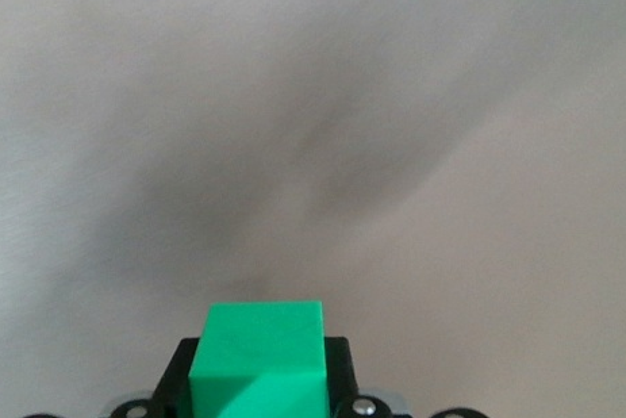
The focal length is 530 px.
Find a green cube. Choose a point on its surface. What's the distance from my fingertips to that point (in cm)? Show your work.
Where the fingertips would meet: at (263, 364), depth ~ 16.4 cm
Green cube: at (258, 391), depth ~ 13.1 cm
Ahead = object depth - fingertip depth = 13.1 - 16.4 = -3.3 cm
Right of the fingertips ~ 0.1 cm
Down from the fingertips ~ -0.5 cm
Distance = sqrt(ahead**2 + right**2 + down**2) = sqrt((-3.3)**2 + 0.1**2 + (-0.5)**2) = 3.3 cm
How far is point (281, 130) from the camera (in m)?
0.208
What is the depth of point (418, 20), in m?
0.199
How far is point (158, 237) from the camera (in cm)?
21.9
